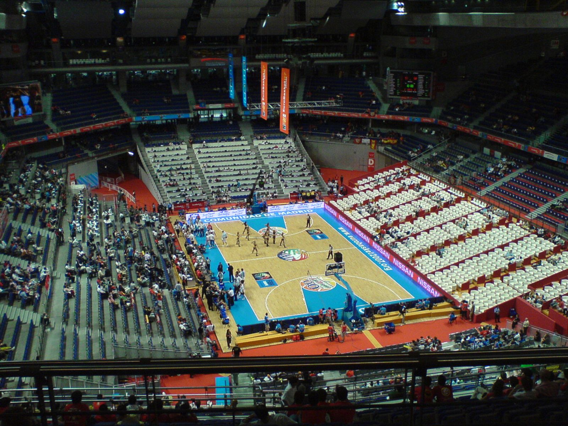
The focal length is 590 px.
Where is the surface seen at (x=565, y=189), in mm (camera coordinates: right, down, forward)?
(18348, -1538, 38750)

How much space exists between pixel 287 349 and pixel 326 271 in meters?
7.13

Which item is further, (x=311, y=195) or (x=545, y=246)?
(x=311, y=195)

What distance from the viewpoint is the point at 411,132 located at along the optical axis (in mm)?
55375

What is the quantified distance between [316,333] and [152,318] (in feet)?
24.4

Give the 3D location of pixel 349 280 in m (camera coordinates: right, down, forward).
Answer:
(3.62, 3.74, 33.03)

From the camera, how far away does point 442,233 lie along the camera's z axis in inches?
1451

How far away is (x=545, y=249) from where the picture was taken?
33469mm

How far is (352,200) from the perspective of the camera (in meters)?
44.4

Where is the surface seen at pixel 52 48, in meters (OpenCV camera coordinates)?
(-20.33, -14.45, 52.12)

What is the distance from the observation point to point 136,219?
1555 inches

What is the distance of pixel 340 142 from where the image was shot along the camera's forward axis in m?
55.9

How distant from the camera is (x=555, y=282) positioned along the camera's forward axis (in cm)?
3011

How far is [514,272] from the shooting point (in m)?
31.7

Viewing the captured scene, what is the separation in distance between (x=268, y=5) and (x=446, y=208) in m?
22.3

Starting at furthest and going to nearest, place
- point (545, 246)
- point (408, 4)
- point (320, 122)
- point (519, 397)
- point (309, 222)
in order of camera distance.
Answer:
point (320, 122), point (408, 4), point (309, 222), point (545, 246), point (519, 397)

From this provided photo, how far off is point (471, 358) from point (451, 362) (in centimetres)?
14

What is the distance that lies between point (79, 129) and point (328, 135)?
2248cm

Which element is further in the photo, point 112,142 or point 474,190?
point 112,142

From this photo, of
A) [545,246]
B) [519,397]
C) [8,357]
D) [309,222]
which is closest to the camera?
[519,397]

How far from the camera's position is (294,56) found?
5262 centimetres

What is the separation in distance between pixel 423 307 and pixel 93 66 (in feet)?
125

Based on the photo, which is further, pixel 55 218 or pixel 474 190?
pixel 474 190
